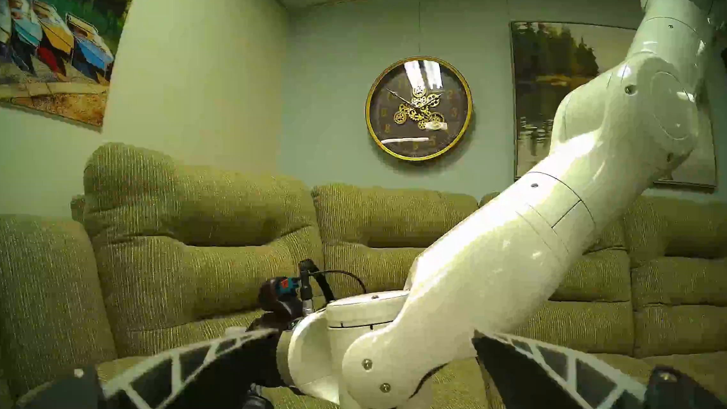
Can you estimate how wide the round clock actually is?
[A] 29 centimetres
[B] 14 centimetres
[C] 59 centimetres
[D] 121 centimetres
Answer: C
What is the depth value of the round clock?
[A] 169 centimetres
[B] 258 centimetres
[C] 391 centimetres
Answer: A
